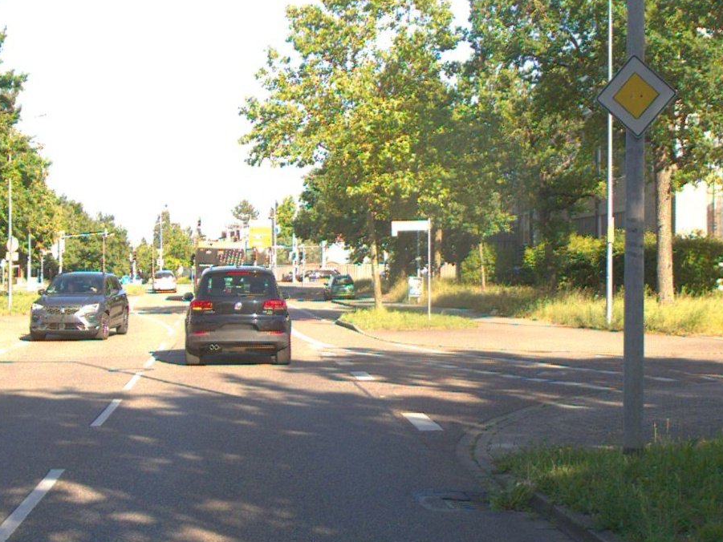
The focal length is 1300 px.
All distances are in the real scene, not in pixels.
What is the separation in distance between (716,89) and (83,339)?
16.8 metres

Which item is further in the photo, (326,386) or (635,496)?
(326,386)

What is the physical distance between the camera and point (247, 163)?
136 ft

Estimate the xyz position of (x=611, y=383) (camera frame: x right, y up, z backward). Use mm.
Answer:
(3500, -1514, -18530)

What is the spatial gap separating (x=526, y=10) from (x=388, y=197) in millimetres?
7396

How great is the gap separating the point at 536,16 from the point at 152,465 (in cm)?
2692

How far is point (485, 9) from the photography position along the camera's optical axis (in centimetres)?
3597

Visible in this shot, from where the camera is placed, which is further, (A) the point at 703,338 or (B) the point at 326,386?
(A) the point at 703,338

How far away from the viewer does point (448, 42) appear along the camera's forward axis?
40477 mm

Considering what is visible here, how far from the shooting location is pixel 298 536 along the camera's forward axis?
25.8ft

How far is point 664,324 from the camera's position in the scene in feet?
102

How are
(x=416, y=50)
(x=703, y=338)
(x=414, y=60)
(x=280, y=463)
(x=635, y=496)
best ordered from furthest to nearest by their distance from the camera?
(x=414, y=60) → (x=416, y=50) → (x=703, y=338) → (x=280, y=463) → (x=635, y=496)

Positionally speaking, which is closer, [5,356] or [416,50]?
[5,356]

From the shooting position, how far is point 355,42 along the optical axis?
40.6m

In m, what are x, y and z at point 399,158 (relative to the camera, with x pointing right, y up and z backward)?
(1.11, 3.23, -39.10)

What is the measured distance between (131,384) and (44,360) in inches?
263

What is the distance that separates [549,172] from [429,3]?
991 centimetres

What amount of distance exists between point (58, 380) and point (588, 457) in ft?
36.0

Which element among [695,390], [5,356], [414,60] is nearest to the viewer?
[695,390]

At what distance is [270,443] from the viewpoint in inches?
477

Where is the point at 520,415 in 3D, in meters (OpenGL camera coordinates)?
(1.78, -1.55, -14.73)

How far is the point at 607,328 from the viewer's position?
1293 inches

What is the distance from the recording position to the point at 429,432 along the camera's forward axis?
13185mm
